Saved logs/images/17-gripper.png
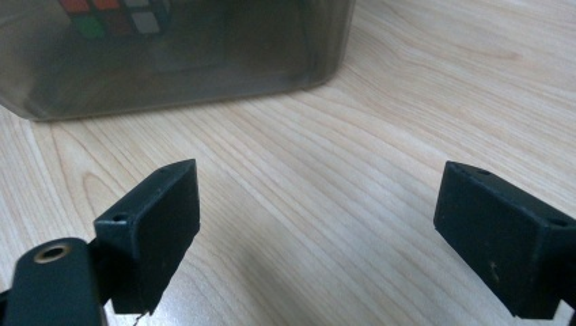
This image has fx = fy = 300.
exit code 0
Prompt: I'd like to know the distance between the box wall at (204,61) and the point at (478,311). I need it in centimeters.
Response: 15.6

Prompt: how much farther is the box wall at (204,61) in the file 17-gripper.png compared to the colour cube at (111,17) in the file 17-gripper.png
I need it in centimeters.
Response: 2.5

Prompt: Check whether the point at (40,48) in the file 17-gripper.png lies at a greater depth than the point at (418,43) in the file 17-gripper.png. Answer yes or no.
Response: no

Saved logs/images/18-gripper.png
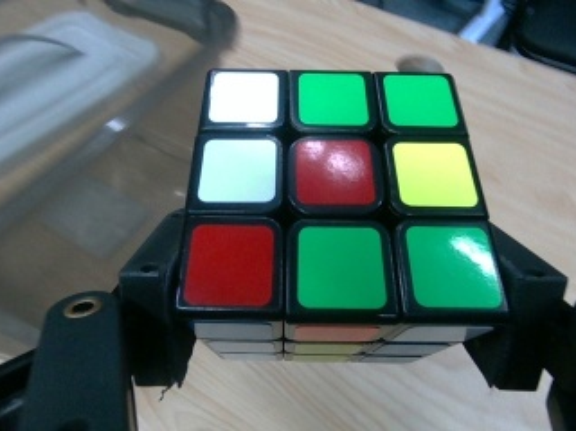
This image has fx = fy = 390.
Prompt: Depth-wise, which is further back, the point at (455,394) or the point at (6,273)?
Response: point at (6,273)

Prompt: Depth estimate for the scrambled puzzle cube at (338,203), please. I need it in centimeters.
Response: 7.7

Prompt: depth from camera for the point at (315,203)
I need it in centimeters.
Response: 7.7

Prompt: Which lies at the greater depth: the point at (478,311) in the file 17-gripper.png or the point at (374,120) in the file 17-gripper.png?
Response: point at (374,120) in the file 17-gripper.png

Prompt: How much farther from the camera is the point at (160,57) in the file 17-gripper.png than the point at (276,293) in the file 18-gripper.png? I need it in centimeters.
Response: 7.1

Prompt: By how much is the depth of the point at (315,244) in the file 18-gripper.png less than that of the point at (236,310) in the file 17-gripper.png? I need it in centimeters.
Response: 3.7

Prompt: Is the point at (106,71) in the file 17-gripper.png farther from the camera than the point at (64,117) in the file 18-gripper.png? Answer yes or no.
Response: no

